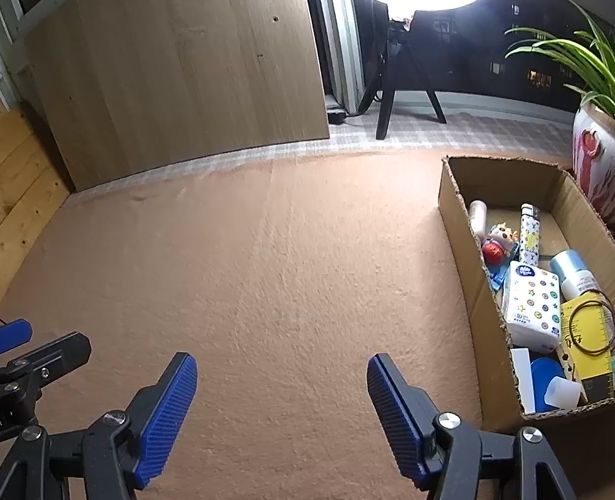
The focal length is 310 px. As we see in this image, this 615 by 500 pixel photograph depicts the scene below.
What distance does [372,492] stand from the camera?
15.9 centimetres

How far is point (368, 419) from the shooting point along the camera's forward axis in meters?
0.196

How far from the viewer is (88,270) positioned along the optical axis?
353mm

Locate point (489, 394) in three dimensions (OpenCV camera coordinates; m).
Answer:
(0.132, 0.097, 0.173)

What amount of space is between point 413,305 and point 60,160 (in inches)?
30.06

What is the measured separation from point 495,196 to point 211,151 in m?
0.440

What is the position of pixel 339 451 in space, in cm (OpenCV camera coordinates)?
(2.5, 14.1, 18.3)

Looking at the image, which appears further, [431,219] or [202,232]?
[202,232]

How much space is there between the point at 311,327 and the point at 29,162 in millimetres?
683

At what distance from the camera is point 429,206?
1.103 feet

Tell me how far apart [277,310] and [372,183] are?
0.669 ft

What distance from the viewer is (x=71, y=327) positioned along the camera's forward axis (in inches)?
11.39

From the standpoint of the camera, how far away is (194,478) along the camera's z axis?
0.572 ft

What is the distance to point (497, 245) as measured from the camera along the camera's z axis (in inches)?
9.95

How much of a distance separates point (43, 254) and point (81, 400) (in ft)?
1.143

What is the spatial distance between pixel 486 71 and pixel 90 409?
32.88 inches

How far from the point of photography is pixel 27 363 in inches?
3.51

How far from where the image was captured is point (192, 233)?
14.33 inches

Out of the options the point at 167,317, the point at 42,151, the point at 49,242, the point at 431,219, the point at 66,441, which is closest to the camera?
the point at 66,441

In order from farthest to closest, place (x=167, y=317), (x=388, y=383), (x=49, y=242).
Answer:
(x=49, y=242), (x=167, y=317), (x=388, y=383)

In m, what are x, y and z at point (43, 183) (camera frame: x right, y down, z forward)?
(-0.570, -0.164, 0.480)

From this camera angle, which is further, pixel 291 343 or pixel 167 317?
pixel 167 317

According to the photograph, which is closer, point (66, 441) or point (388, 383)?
point (66, 441)
